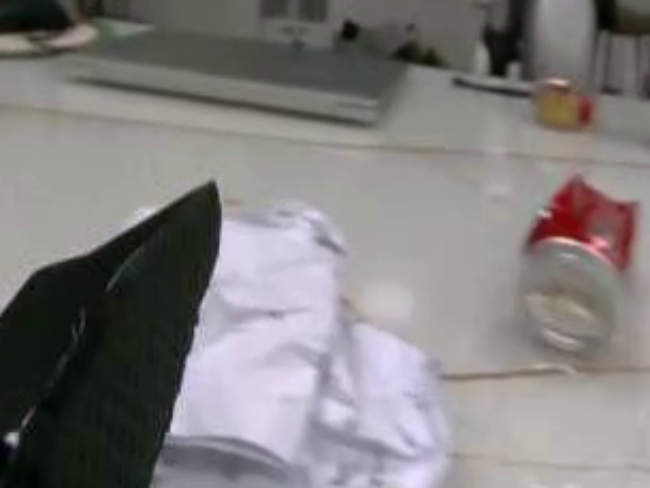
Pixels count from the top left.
the surface at (45, 459) or the table rest crumpled white paper seen at (299, 388) farther away: table rest crumpled white paper seen at (299, 388)
lens-to-surface at (3, 408) distance (millimeters): 79
depth order the surface at (425, 408) vs the crushed red can seen at (572, 261) - farther: crushed red can seen at (572, 261)
closer to viewer the surface at (538, 288) vs the surface at (290, 301): surface at (290, 301)
the surface at (252, 154) or the surface at (209, 482) in front: surface at (209, 482)
3D dist the surface at (290, 301) to the table rest crumpled white paper seen at (299, 388) (millimeters): 26
range the surface at (252, 154) to the crushed red can seen at (572, 261) (millimeters): 304
